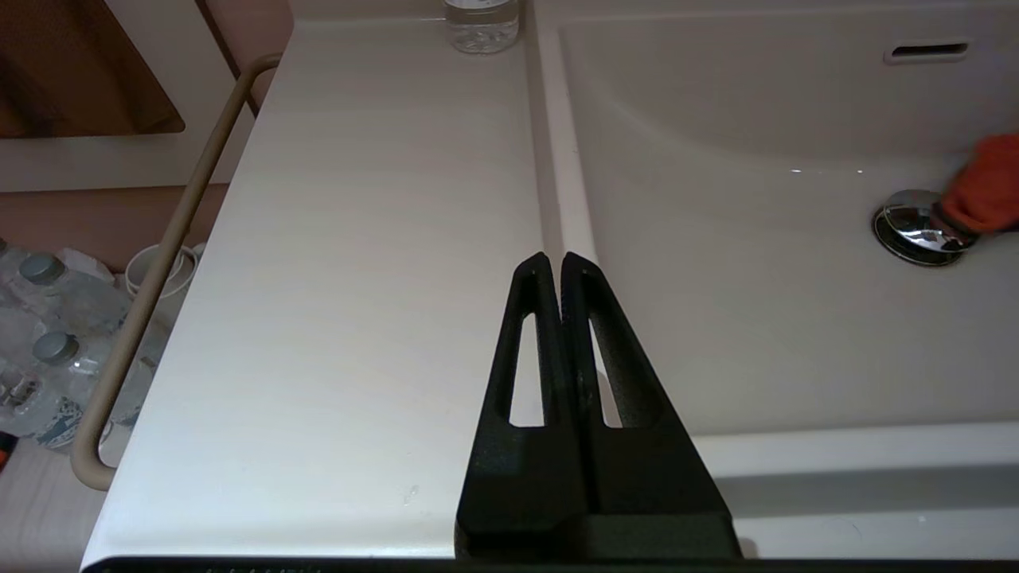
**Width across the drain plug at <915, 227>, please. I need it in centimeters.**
6.8 centimeters

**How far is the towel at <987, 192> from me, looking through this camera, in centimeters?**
38.9 centimeters

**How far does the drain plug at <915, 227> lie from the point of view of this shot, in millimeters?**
409 millimeters

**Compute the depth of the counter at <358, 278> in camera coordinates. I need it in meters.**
0.340 meters

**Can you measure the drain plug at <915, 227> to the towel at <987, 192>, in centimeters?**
5.0 centimeters

